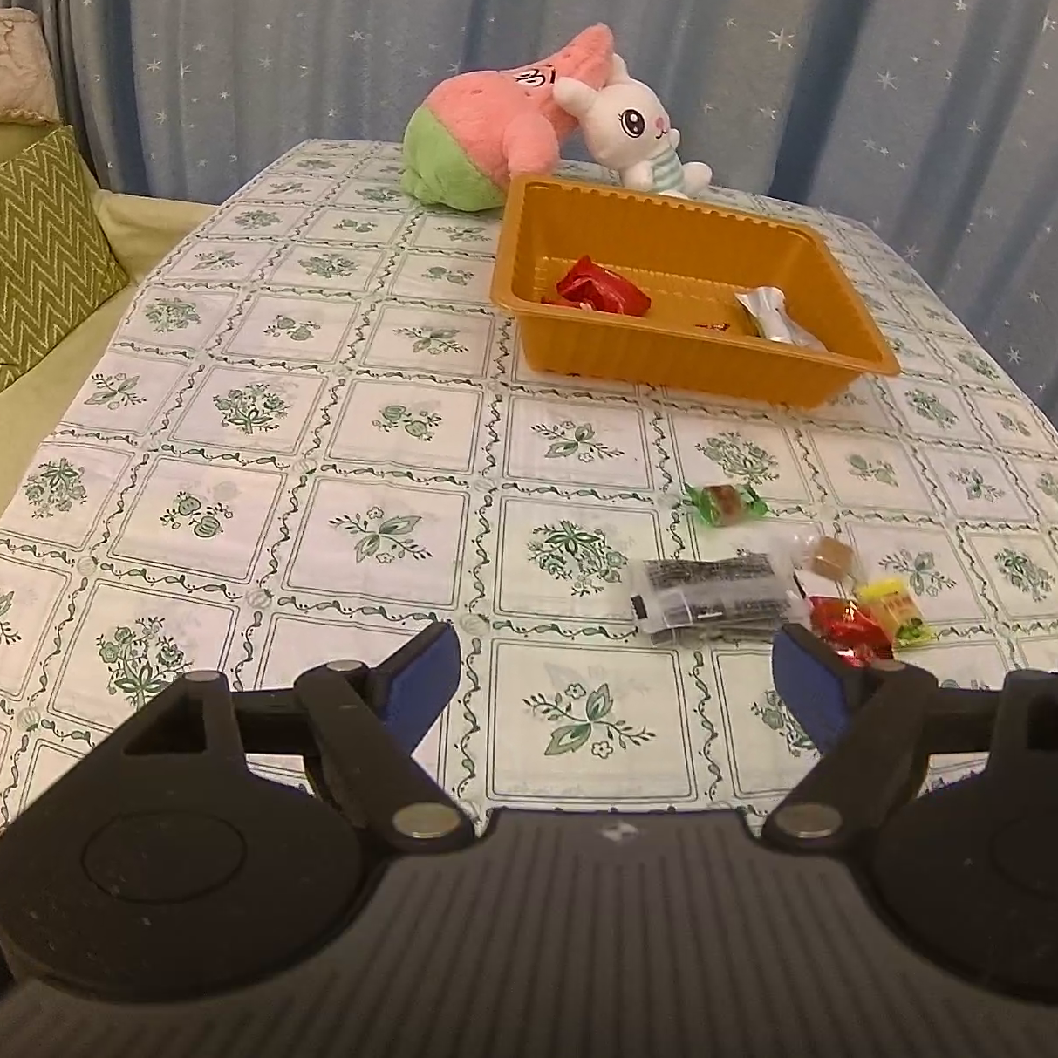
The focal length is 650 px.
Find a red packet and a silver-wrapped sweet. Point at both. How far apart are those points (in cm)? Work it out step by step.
Red packet: pixel (600, 286), depth ≈ 46.0 cm
Silver-wrapped sweet: pixel (770, 312), depth ≈ 49.8 cm
Gap across the image ≈ 13.4 cm
Depth gap = 49.8 - 46.0 = 3.8 cm
Total distance = sqrt(gap across the image^2 + depth gap^2) = sqrt(13.4^2 + 3.8^2) = 13.9 cm
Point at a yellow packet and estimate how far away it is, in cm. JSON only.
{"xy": [897, 610], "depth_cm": 32.4}
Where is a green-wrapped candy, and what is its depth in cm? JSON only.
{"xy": [723, 501], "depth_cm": 35.3}
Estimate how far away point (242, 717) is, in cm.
8.1
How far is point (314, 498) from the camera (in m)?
0.31
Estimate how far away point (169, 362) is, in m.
0.35
